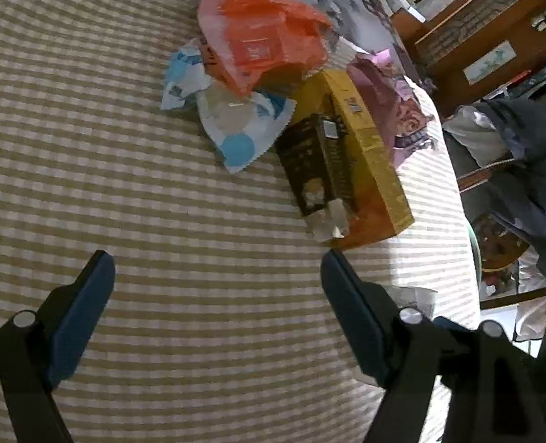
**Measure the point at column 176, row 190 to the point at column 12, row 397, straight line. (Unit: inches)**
Around 6.1 in, point to point.

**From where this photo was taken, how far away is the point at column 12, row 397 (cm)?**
4.2 cm from the camera.

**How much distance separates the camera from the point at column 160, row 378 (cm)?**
15.5 cm or so.

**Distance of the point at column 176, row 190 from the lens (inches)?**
It's about 7.3 in away.

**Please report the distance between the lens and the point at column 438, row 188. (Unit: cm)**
It's 38.7 cm away.

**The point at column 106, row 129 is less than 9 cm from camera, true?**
No

